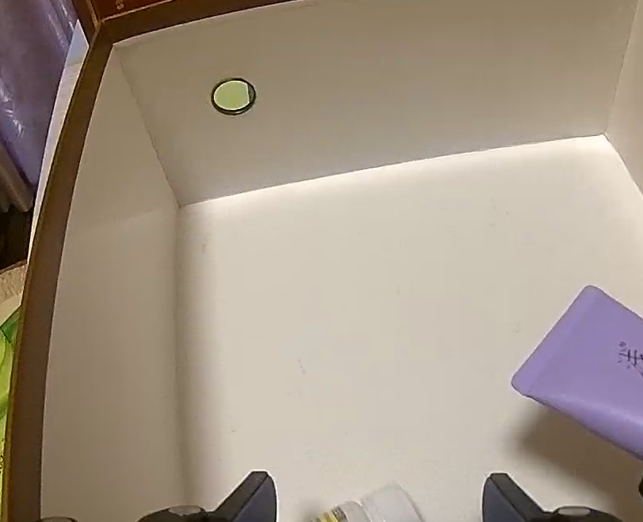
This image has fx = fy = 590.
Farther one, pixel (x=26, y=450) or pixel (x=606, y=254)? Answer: pixel (x=606, y=254)
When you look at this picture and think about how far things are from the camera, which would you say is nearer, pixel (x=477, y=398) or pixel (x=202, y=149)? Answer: pixel (x=477, y=398)
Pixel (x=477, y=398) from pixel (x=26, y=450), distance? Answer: about 167 millimetres
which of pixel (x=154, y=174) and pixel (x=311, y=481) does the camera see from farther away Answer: pixel (x=154, y=174)
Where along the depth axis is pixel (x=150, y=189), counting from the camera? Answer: about 258 millimetres
